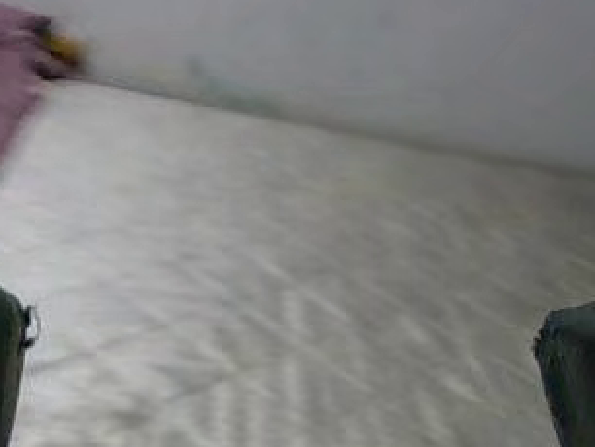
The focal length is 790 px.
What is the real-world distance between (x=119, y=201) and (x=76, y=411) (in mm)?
401

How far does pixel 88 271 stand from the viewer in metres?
0.826

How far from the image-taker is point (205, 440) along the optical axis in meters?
0.639

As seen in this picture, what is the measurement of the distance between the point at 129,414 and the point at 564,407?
0.585 m

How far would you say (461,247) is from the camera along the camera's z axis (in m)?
1.106

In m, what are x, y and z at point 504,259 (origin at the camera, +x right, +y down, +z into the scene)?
(0.276, 0.051, 1.105)

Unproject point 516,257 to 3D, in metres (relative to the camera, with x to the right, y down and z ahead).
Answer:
(0.295, 0.049, 1.121)

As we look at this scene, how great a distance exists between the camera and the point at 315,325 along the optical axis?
2.743 feet

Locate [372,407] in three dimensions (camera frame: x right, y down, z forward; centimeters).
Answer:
(6.8, 17.1, 73.5)

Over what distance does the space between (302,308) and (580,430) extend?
2.524ft

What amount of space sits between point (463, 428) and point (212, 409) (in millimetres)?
239

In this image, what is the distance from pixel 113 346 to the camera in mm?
720

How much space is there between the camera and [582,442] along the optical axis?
0.313ft

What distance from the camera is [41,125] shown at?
114.5cm

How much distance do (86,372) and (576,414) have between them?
63.1cm

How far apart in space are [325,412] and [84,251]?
1.077 ft

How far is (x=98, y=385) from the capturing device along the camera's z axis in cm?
66.7

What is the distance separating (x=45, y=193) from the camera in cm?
95.8
